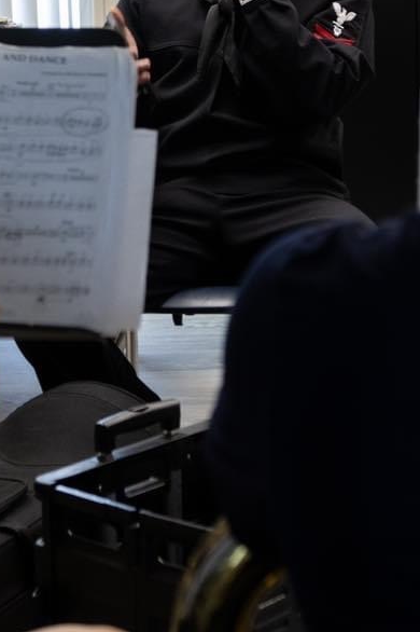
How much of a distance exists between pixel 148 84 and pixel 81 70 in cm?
170

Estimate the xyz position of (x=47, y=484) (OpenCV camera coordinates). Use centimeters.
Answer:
(-21, 22, 193)

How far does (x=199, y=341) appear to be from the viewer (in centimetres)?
426

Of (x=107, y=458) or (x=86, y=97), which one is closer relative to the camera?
(x=86, y=97)

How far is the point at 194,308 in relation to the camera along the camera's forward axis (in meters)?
2.81

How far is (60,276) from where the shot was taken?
1.40 meters

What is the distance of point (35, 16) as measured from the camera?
498 cm

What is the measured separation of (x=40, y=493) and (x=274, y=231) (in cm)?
118

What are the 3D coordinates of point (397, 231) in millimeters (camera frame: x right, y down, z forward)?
(102, -46, 795)

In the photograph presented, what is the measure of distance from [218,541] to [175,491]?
3.19 ft

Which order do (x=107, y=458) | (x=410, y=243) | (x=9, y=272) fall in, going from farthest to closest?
(x=107, y=458) > (x=9, y=272) > (x=410, y=243)

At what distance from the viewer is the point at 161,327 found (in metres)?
4.45

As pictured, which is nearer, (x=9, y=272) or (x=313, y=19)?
(x=9, y=272)

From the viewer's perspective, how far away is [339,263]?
2.61 feet

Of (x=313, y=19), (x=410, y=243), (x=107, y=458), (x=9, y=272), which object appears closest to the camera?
(x=410, y=243)

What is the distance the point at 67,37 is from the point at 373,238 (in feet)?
3.64

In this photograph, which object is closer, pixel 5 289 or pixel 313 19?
pixel 5 289

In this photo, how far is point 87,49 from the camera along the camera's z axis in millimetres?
1456

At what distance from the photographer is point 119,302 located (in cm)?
142

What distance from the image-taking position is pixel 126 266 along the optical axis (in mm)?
1424

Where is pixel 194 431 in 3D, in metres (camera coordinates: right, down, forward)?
(-0.02, 0.16, 2.05)

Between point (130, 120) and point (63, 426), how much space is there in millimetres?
979

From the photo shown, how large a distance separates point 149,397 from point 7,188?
5.62 feet
